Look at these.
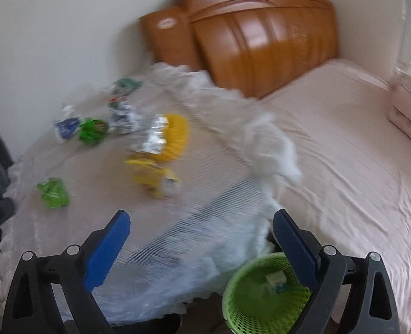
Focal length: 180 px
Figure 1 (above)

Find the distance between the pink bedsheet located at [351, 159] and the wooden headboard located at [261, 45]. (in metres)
0.588 metres
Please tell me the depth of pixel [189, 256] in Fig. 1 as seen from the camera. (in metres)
0.233 metres
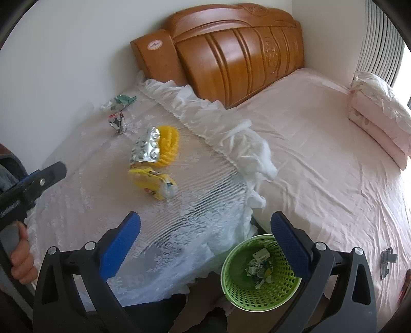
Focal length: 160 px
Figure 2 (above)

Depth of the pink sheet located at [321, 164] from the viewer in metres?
0.569 metres
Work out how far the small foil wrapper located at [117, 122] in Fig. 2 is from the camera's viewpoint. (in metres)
0.350 metres
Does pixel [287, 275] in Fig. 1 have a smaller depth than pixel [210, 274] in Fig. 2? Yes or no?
Yes
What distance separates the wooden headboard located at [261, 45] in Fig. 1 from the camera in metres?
0.630 metres
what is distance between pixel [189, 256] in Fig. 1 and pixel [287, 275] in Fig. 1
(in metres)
0.488 metres
